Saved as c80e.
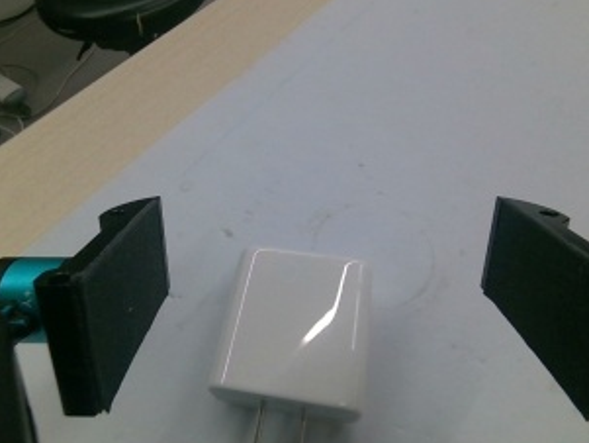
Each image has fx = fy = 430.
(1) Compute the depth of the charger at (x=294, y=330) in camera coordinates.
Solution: 5.2 inches
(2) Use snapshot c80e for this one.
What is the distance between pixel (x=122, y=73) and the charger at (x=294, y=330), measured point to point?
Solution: 8.3 inches
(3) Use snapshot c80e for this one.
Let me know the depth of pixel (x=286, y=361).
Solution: 5.0 inches
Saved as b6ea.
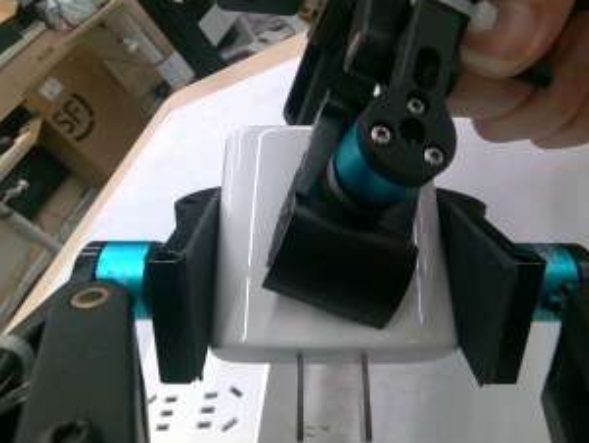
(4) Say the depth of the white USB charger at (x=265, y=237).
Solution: 3.6 inches
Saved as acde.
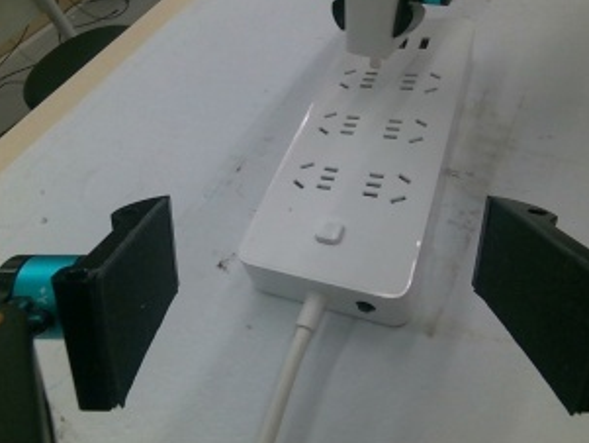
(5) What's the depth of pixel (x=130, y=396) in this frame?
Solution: 8.4 inches
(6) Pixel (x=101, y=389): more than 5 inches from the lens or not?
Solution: no
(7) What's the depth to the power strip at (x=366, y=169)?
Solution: 9.0 inches
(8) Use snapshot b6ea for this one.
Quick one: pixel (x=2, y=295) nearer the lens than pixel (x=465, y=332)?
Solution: no
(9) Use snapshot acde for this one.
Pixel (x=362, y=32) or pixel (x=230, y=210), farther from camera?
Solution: pixel (x=230, y=210)
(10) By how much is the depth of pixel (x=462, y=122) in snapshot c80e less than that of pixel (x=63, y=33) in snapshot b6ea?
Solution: 83.8 inches
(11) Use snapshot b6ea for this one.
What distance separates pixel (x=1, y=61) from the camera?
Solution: 84.9 inches
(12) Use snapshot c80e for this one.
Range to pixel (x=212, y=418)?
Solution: 5.6 inches
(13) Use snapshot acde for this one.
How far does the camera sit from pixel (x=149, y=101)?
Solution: 14.5 inches
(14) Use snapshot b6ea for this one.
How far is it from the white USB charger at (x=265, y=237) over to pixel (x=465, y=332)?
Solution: 1.7 inches
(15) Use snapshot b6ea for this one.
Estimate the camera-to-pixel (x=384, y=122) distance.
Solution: 3.4 inches
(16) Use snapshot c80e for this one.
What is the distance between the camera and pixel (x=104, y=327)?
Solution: 2.9 inches
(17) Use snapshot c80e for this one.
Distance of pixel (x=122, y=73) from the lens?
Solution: 10.4 inches
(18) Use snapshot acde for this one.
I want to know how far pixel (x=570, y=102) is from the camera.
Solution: 10.3 inches
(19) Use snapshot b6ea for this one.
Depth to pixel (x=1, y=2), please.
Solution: 87.7 inches
